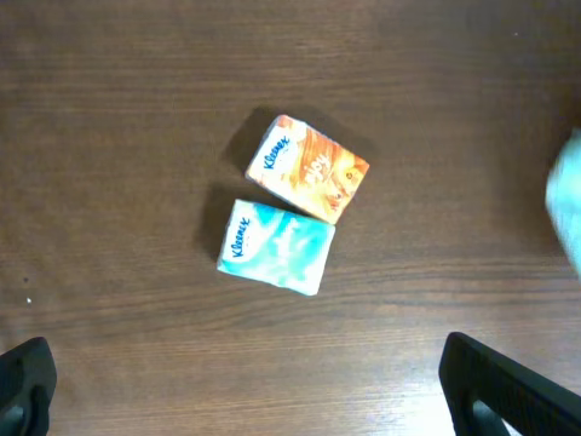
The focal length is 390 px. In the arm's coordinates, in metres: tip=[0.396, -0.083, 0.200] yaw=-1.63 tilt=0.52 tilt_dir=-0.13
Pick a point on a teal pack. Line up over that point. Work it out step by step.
Teal pack: pixel (277, 241)
Spot straight below the gripper: (237, 279)
Gap right in the picture ≈ 0.027 m
Gap up in the picture ≈ 0.029 m
Picture right, in the arm's axes = (cos(yaw), sin(yaw)) = (cos(-1.63), sin(-1.63)) = (-0.059, -0.998)
Picture up, in the arm's axes = (-sin(yaw), cos(yaw)) = (0.998, -0.059)
Move = gap right × picture right + gap up × picture up = 0.027 × (-0.059, -0.998) + 0.029 × (0.998, -0.059) = (0.027, -0.029) m
Target = tip + move = (0.396, -0.083) + (0.027, -0.029) = (0.423, -0.112) m
Distance to move = √(0.027² + (-0.029)²) = 0.040 m
Lined up before moving (within 0.02 m)? 0.040 ≥ 0.02, so no
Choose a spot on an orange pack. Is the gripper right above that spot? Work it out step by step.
Orange pack: pixel (304, 167)
Spot straight below the gripper: (237, 279)
Gap right in the picture ≈ 0.046 m
Gap up in the picture ≈ 0.081 m
Picture right, in the arm's axes = (cos(yaw), sin(yaw)) = (cos(-1.63), sin(-1.63)) = (-0.059, -0.998)
Picture up, in the arm's axes = (-sin(yaw), cos(yaw)) = (0.998, -0.059)
Move = gap right × picture right + gap up × picture up = 0.046 × (-0.059, -0.998) + 0.081 × (0.998, -0.059) = (0.078, -0.051) m
Target = tip + move = (0.396, -0.083) + (0.078, -0.051) = (0.474, -0.134) m
Distance to move = √(0.078² + (-0.051)²) = 0.093 m
Lined up (within 0.02 m)? 0.093 ≥ 0.02, so no
